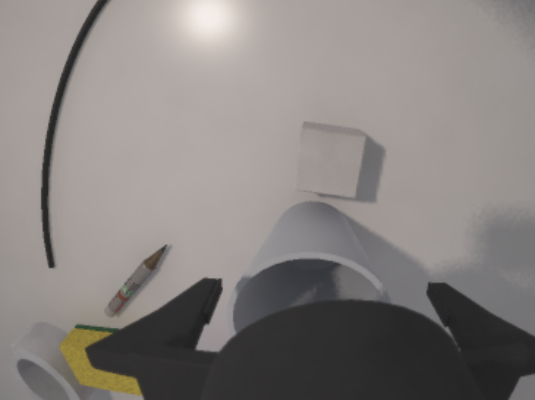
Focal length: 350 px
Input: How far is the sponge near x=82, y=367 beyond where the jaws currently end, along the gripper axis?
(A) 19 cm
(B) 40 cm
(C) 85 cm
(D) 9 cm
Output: (D)
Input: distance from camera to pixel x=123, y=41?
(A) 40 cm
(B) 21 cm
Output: (B)
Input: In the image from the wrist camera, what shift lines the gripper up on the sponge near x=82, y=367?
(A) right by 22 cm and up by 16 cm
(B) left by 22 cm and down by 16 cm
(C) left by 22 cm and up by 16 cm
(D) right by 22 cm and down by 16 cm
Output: (B)
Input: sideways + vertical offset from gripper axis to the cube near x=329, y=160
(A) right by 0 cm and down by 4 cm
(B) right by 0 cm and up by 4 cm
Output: (B)
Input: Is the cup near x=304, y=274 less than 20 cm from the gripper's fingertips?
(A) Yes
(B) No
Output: (A)
